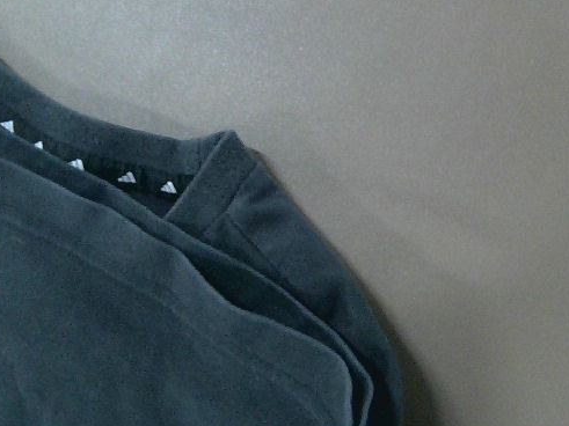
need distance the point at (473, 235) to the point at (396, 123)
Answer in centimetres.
4.6 cm.

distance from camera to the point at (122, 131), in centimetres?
20.6 cm.

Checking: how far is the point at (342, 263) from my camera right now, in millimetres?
186 mm.

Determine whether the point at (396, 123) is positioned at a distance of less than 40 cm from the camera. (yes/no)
Yes.

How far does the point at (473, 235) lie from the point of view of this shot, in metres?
0.175 m.

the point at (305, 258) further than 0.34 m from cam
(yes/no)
No.

